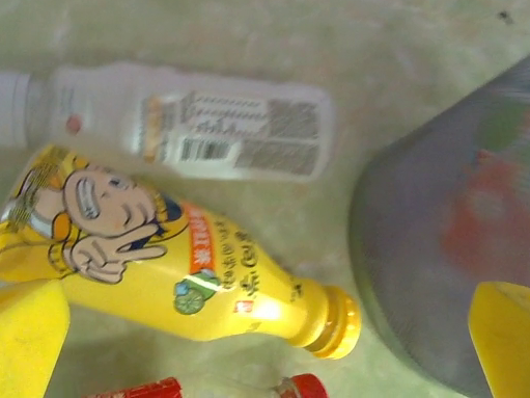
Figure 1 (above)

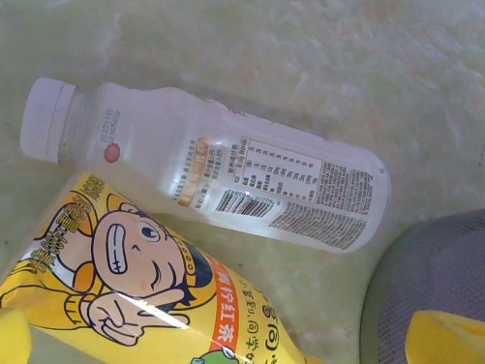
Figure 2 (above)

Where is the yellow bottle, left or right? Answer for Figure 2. left
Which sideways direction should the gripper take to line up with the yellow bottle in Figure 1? left
